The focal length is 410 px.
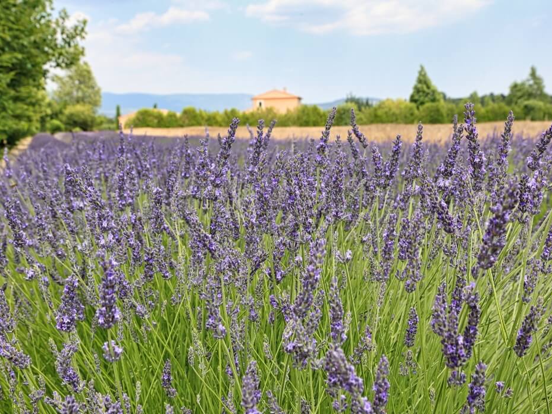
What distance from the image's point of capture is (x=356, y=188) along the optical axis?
2822 mm

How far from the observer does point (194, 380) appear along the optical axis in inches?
78.5

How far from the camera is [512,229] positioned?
246 centimetres

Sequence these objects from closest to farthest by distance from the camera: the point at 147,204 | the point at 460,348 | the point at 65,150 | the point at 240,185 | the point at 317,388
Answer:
the point at 460,348 → the point at 317,388 → the point at 147,204 → the point at 240,185 → the point at 65,150

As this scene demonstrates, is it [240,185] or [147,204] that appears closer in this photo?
[147,204]

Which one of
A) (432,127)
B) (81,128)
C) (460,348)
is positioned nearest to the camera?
(460,348)

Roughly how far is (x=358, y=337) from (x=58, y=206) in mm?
2297

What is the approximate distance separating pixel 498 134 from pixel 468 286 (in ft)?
42.6

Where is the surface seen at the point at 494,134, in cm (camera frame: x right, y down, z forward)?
(514, -170, 949)

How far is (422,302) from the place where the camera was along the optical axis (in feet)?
7.59

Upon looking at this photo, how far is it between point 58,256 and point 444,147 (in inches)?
348

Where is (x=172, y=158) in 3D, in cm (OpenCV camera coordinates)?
(-95, -45, 386)

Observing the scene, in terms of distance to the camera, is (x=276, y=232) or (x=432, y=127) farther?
(x=432, y=127)

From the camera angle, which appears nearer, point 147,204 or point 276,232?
point 276,232

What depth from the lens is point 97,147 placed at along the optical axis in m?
5.21

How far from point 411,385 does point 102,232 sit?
5.48 feet

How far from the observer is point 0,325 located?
5.74 feet

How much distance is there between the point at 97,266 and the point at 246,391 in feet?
6.48

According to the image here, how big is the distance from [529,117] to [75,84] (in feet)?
206

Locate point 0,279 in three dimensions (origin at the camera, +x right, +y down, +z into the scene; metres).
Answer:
(-2.45, 0.65, 3.78)

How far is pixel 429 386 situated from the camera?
5.05 ft

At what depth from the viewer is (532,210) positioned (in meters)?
1.81

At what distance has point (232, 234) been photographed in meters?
2.13
